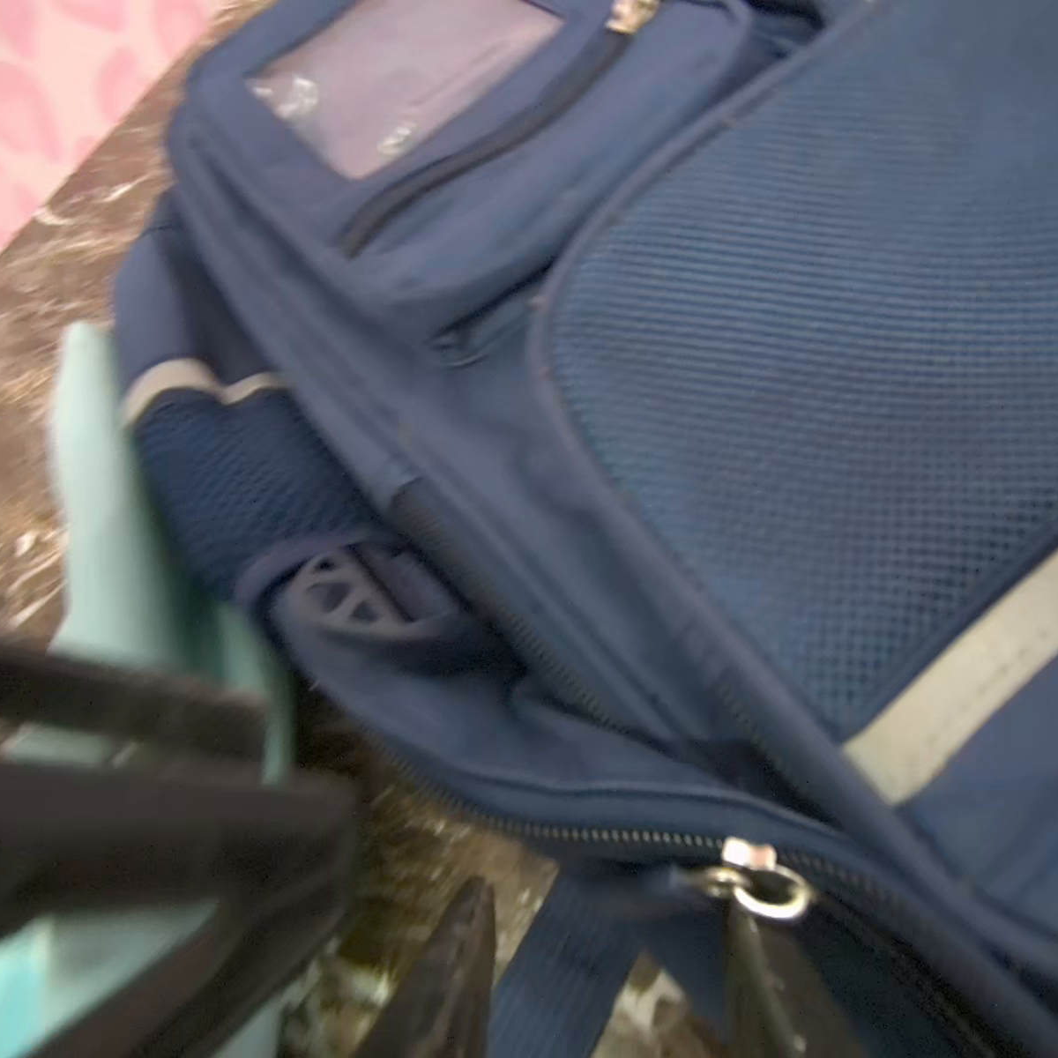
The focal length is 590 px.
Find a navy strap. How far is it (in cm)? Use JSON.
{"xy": [570, 964], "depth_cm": 13.5}
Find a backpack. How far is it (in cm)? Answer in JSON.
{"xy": [794, 416], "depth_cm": 10.0}
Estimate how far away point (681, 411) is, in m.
0.103
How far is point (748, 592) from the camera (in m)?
0.092
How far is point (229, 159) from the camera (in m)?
0.166
